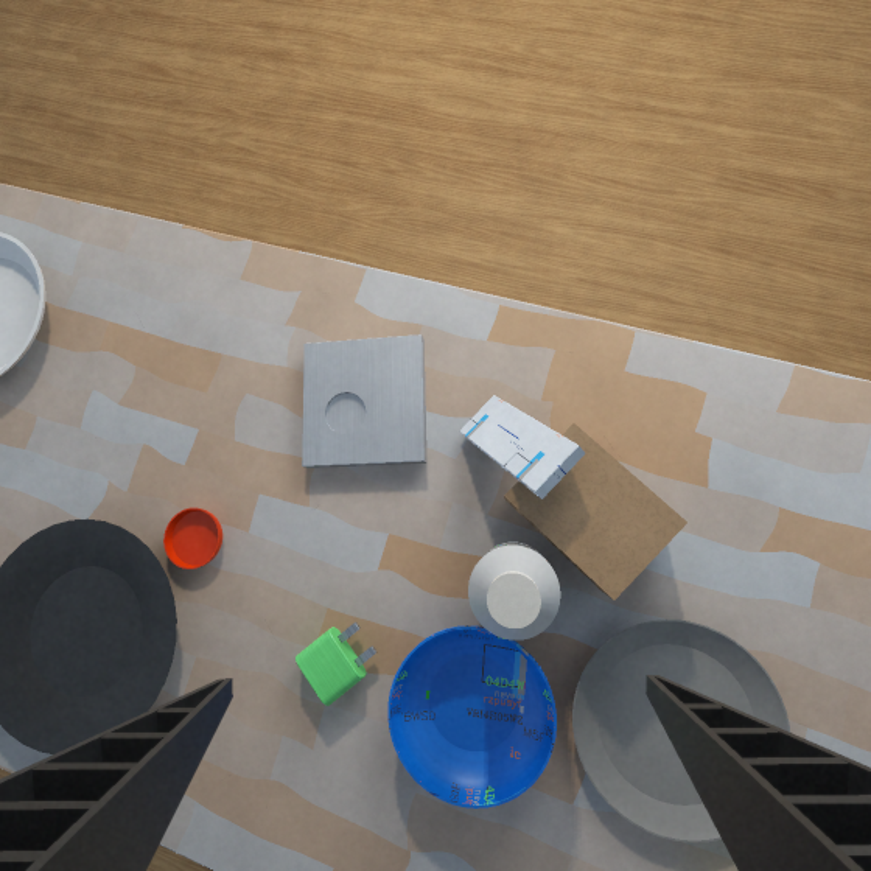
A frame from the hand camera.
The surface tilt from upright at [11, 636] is 69°.
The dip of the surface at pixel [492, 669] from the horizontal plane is 2°.
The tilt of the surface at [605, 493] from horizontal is 0°.
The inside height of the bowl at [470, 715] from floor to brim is 0.028 m.
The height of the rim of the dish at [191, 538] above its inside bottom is 0.008 m.
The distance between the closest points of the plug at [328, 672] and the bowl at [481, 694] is 0.025 m.
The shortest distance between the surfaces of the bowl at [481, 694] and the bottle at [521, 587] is 0.008 m.
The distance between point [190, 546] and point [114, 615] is 0.087 m.
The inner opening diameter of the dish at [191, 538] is 0.048 m.
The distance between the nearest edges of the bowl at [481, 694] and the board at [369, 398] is 0.128 m.
